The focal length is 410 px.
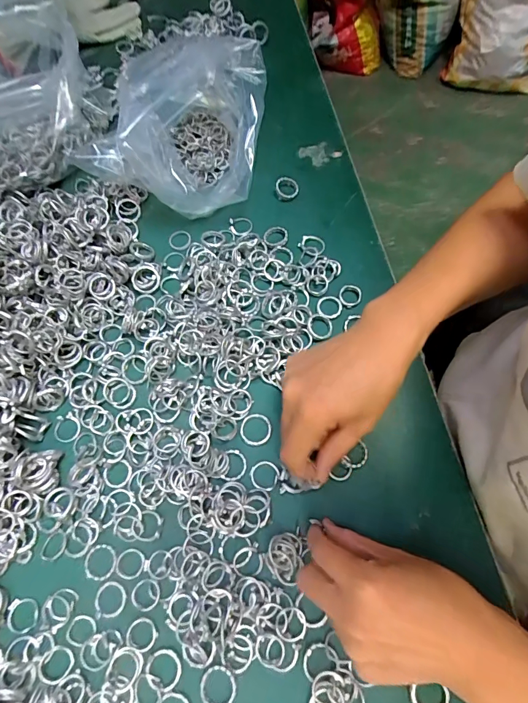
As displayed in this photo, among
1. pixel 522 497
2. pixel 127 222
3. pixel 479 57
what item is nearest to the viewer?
pixel 522 497

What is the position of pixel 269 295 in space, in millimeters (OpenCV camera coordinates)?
(5, -51, 375)

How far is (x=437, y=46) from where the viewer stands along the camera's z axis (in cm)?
159.4

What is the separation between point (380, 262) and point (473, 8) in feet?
5.638

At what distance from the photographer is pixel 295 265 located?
38.6 centimetres

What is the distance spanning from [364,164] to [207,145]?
1.075 meters

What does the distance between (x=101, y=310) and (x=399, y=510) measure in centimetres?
29.8

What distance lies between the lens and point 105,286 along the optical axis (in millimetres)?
379

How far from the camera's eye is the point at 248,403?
340mm

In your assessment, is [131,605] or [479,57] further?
[479,57]

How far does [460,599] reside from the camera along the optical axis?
22.7 centimetres

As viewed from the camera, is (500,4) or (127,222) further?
(500,4)

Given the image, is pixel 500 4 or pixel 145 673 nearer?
pixel 145 673

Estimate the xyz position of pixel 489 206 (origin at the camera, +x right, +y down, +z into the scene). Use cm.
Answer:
(17.7, -11.4, 32.3)

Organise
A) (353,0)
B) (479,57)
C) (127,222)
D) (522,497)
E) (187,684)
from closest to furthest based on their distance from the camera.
(522,497) → (187,684) → (127,222) → (353,0) → (479,57)

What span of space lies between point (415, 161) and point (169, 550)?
1.505 meters

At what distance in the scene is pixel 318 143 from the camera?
0.449 metres

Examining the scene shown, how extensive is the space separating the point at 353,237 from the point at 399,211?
1.059 metres

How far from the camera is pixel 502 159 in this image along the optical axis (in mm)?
1388

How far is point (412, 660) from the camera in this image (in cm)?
22.3

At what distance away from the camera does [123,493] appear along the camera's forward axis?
1.042 feet

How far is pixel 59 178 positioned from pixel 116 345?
8.32 inches

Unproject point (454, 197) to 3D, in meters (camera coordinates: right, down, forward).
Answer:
(0.626, -0.509, 1.356)
